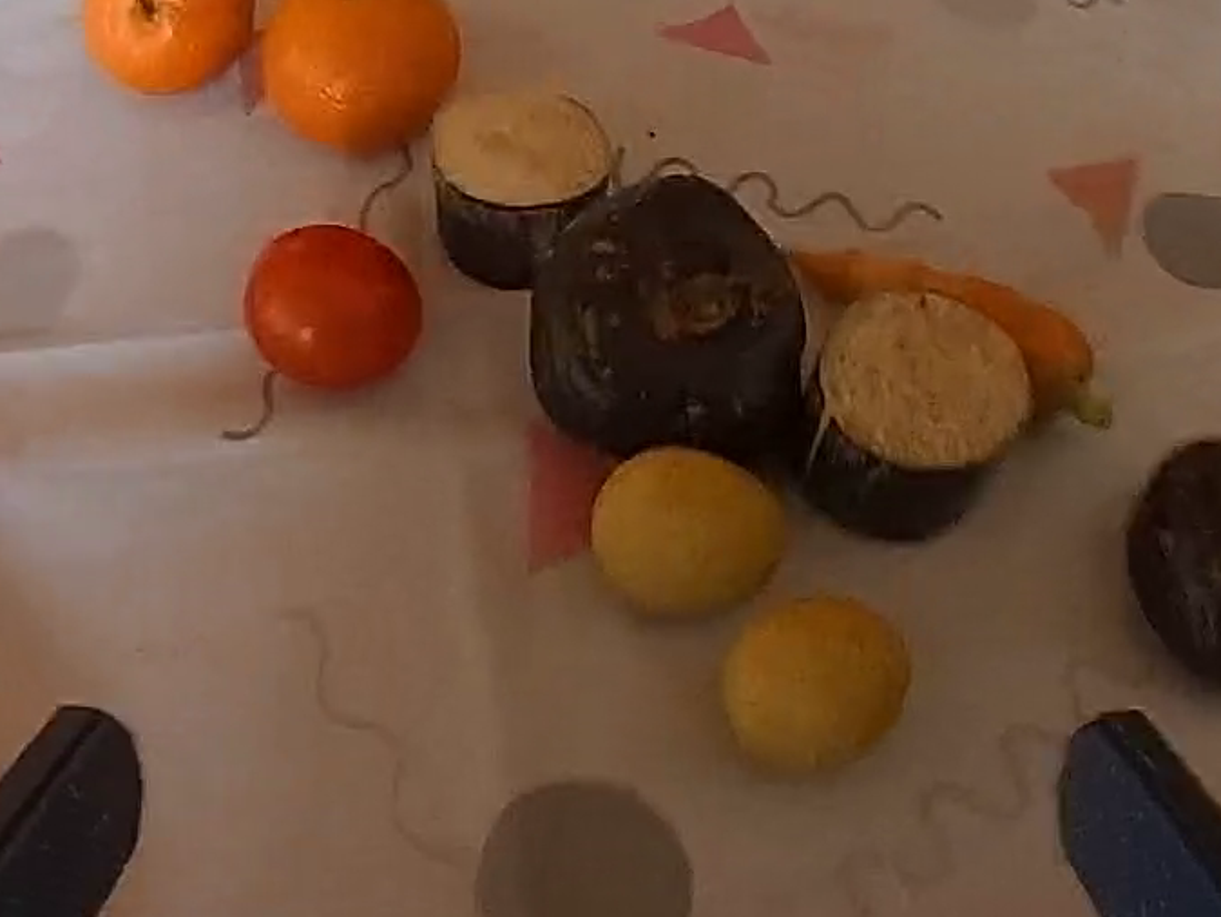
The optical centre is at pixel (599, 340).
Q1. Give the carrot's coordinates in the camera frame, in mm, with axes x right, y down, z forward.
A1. (66, -17, 188)

